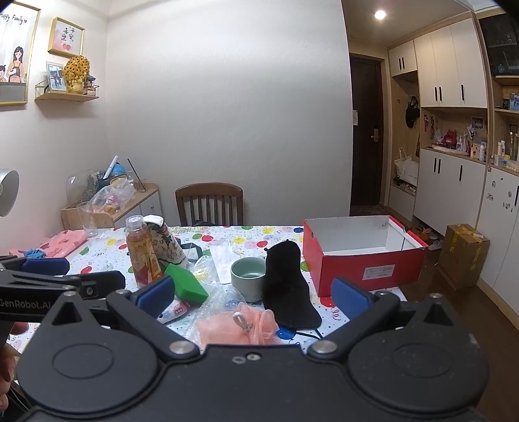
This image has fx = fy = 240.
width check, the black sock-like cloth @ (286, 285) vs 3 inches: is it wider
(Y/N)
Y

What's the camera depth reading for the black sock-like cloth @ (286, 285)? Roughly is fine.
About 19 inches

